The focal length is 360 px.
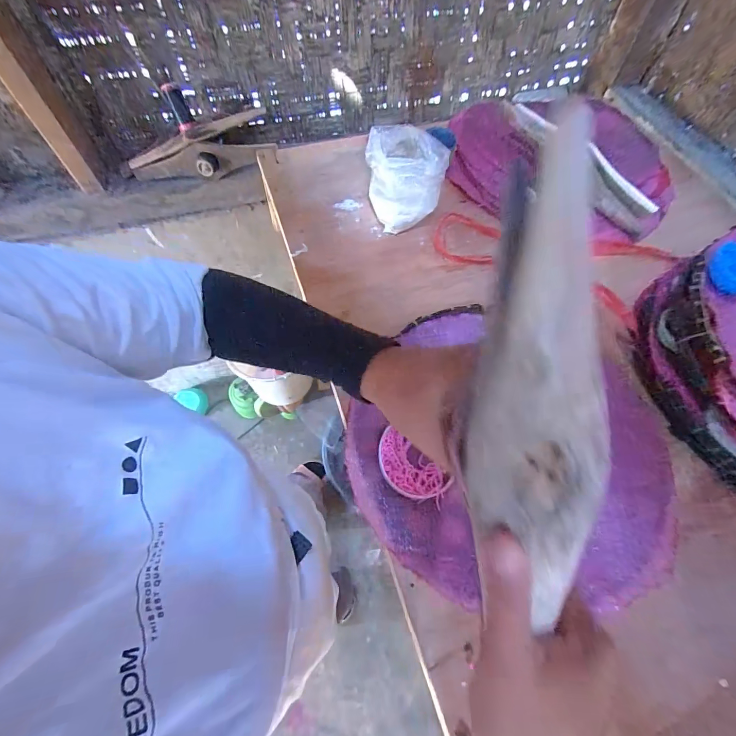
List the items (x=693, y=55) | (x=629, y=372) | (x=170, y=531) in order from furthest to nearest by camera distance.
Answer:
(x=693, y=55)
(x=629, y=372)
(x=170, y=531)

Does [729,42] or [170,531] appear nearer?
[170,531]

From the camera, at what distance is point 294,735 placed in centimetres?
96.8

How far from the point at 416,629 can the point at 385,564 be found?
0.920 m

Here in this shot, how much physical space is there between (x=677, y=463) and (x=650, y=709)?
0.768 ft

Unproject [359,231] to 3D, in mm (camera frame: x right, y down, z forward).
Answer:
(-14, -214, 565)

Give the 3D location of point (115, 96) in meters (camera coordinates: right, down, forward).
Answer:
(-0.508, -0.546, 0.717)

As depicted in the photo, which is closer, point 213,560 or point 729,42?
point 213,560

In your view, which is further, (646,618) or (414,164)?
(414,164)

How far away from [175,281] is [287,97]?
0.704 meters

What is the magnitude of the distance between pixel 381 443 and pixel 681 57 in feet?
3.505

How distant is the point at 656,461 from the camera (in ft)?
1.312

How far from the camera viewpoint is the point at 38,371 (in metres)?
0.202

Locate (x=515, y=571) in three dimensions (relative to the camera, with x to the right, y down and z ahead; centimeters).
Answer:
(6.5, 8.9, 16.1)

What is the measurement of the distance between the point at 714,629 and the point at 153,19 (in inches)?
45.62

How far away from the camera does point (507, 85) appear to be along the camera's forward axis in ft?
2.850

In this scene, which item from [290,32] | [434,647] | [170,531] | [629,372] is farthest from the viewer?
[290,32]

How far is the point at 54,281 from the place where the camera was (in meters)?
0.227

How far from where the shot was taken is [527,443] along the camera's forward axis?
16.5 centimetres

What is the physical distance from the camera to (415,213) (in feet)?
1.770

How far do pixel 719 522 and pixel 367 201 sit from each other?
0.604 m

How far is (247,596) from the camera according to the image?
24.0 centimetres

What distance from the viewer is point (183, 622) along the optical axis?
207mm
